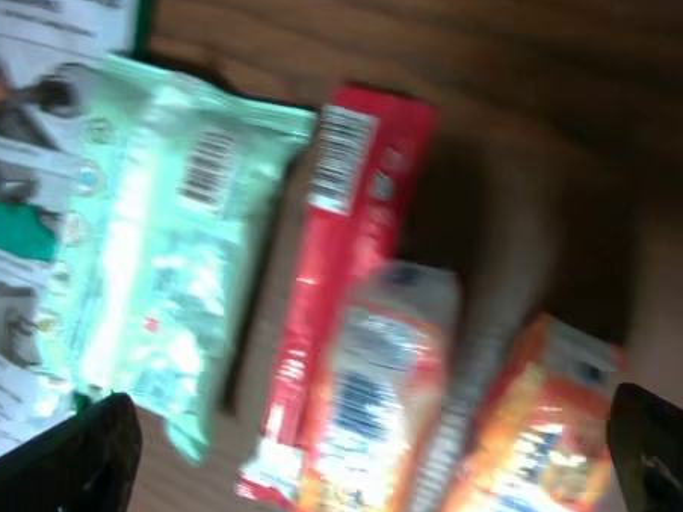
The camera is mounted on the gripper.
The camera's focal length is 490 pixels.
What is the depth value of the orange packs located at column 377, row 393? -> about 115 millimeters
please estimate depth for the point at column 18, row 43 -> about 195 millimeters
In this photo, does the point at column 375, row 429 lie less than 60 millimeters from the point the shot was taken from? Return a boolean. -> false
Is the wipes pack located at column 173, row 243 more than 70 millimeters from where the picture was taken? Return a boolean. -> true
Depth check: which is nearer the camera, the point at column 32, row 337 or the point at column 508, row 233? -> the point at column 508, row 233
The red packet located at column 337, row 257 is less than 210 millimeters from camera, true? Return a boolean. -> true
